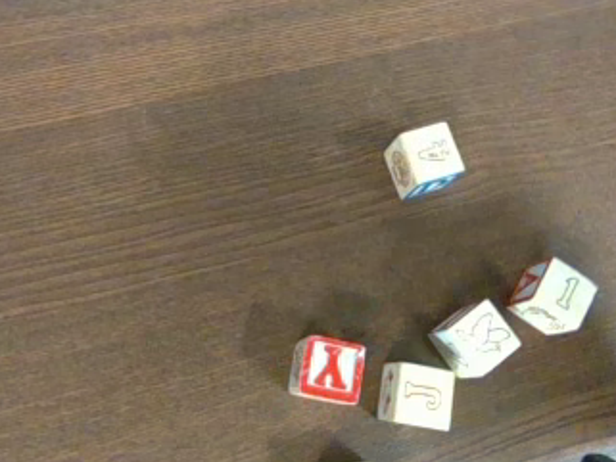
the red-faced cube at x=327, y=374 how wide
Use inches. Use a full sentence.
Answer: The real width of the red-faced cube at x=327, y=374 is roughly 1.4 inches.
Give me the range from the camera to the red-faced cube at x=327, y=374. Use inches. Use a full sentence.
Answer: The red-faced cube at x=327, y=374 is at a depth of 12.2 inches.
